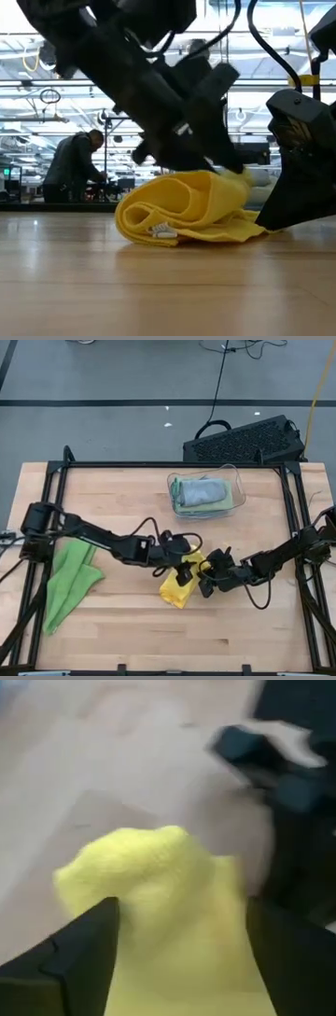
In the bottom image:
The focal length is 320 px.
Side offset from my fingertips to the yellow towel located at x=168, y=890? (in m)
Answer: Left 0.005 metres.
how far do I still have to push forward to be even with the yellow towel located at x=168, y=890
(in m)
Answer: 0.019 metres.
